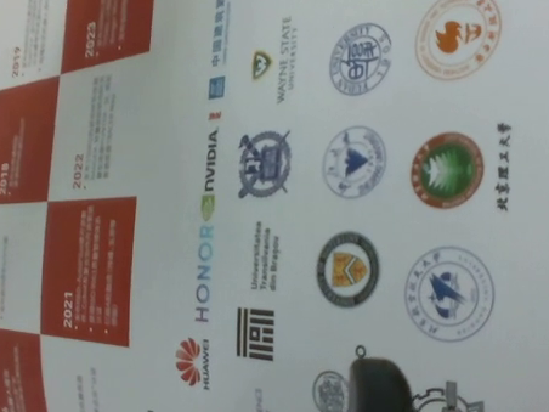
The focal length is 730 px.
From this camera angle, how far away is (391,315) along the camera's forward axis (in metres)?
0.161

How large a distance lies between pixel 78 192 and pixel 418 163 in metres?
0.126

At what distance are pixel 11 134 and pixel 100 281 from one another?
0.082 m

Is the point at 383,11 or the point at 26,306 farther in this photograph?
the point at 26,306

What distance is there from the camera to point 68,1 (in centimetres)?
26.2

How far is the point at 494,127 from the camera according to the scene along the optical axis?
15.2 cm

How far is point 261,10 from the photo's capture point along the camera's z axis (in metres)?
0.199

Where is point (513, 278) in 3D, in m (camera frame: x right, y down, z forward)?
(0.046, 0.014, 0.145)

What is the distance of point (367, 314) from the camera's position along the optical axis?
16.5cm

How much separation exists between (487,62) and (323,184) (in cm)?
4.6

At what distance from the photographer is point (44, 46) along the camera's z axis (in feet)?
0.879

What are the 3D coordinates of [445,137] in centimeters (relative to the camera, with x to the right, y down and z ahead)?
(3.6, -1.4, 15.8)

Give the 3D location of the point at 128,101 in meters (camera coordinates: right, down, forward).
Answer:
(-0.047, -0.033, 0.231)

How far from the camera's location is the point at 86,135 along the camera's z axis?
243 mm

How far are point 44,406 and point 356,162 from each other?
151 millimetres

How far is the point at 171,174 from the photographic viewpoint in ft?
0.698

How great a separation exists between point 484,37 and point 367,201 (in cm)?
4.2

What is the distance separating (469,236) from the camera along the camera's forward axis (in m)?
0.152

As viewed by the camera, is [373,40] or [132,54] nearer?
[373,40]

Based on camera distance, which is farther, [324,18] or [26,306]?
[26,306]

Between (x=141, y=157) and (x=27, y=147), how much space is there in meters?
0.067
